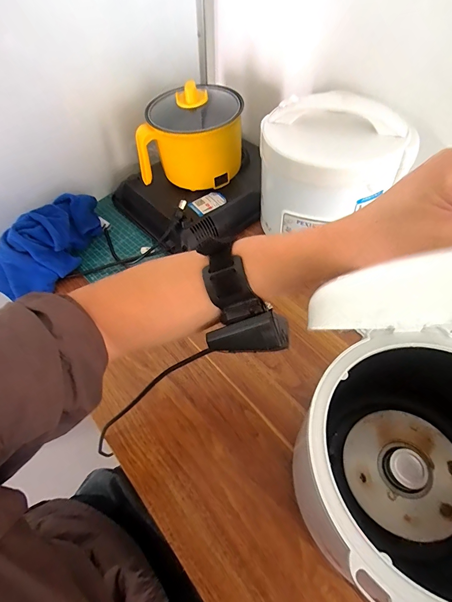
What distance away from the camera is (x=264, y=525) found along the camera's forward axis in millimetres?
368

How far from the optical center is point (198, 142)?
21.44 inches

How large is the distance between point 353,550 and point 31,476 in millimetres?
985

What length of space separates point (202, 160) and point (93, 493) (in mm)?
585

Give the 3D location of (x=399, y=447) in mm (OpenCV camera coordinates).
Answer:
(175, 148, 329)

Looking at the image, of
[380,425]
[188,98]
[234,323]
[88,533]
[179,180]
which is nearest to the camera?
[234,323]

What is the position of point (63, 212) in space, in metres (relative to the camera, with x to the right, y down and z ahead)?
(-0.306, -0.167, 0.615)

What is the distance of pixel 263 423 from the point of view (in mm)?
430

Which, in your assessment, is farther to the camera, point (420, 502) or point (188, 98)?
point (188, 98)

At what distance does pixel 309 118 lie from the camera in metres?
0.47

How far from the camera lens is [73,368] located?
26.8cm

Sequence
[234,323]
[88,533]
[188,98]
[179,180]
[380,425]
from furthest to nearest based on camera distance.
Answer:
[179,180]
[188,98]
[88,533]
[380,425]
[234,323]

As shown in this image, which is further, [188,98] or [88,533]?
[188,98]

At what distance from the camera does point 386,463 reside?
1.067 ft

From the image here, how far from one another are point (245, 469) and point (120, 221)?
1.731 feet

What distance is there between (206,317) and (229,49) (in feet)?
2.10

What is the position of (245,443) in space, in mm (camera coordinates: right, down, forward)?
(25, 183, 418)

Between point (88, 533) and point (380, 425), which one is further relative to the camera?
point (88, 533)

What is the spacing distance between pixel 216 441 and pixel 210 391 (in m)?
0.07

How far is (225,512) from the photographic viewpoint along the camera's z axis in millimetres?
379

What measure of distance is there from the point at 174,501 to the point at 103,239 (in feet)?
1.61

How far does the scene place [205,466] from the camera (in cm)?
40.9

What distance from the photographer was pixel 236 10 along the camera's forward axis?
0.62 meters
